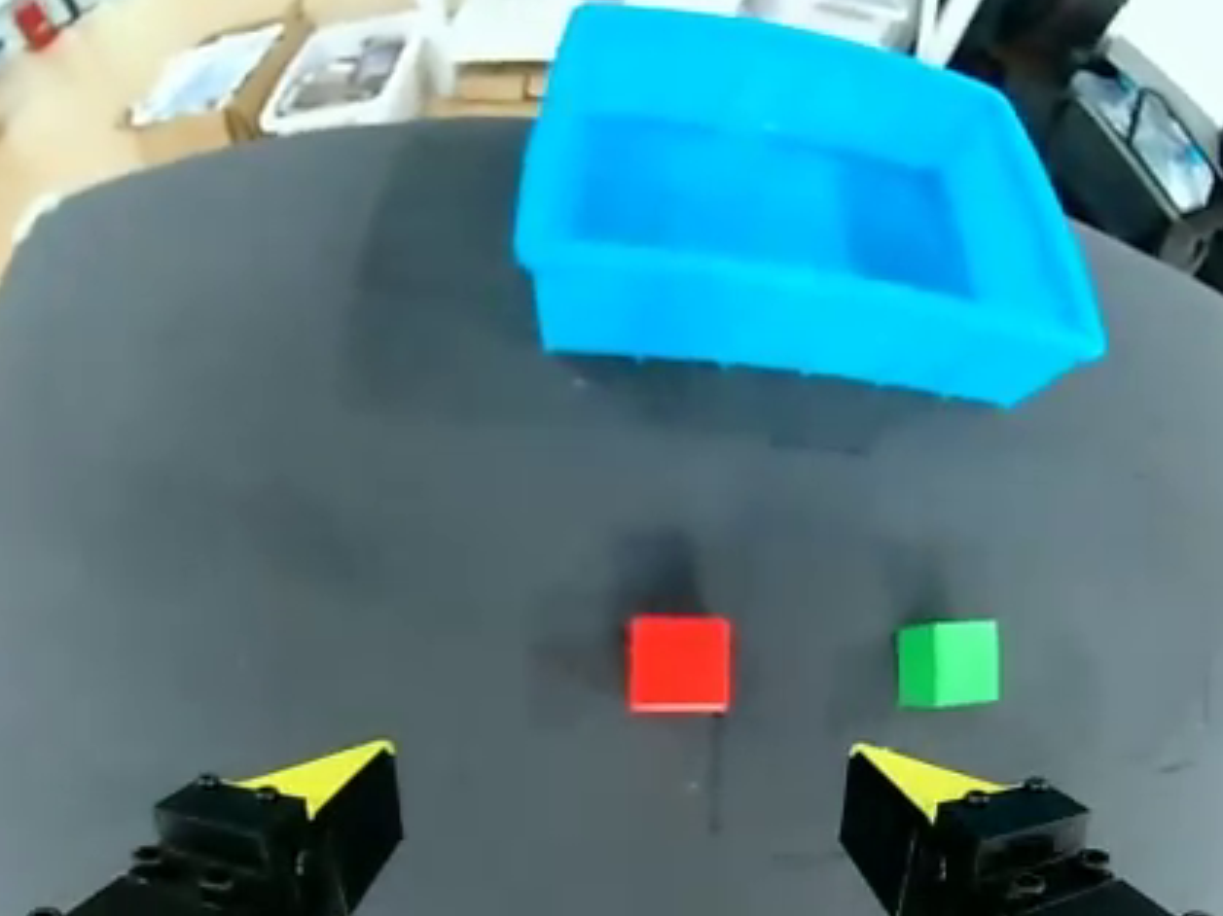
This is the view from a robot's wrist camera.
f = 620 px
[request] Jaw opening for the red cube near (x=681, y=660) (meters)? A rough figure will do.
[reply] Approx. 0.03 meters.
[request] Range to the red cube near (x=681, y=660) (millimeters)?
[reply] Approx. 188 millimeters.
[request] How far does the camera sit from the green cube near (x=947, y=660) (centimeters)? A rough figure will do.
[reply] Approx. 19 centimeters.
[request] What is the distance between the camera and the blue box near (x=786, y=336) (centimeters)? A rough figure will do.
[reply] Approx. 22 centimeters.
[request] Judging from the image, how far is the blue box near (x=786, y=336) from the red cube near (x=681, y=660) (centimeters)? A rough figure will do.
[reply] Approx. 12 centimeters.
